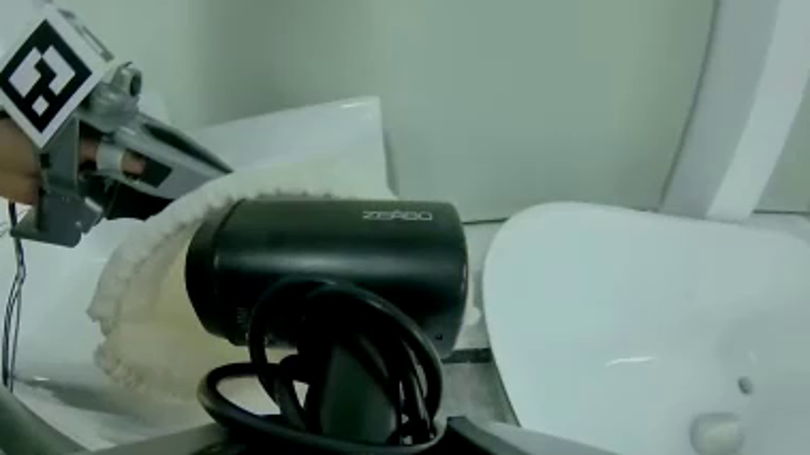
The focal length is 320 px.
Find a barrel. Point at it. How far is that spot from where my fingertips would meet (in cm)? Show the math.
Where the fingertips would meet: pixel (352, 413), depth ≈ 10.7 cm
Barrel: pixel (330, 261), depth ≈ 12.1 cm
Forward = object depth - fingertip depth = 12.1 - 10.7 = 1.4 cm
Right of the fingertips ≈ -0.9 cm
Down from the fingertips ≈ -5.3 cm
Distance = √(forward² + right² + down²) = √(1.4² + (-0.9)² + (-5.3)²) = 5.6 cm
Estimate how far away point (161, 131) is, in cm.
23.5
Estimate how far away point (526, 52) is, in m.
0.559
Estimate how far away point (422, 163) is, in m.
0.747
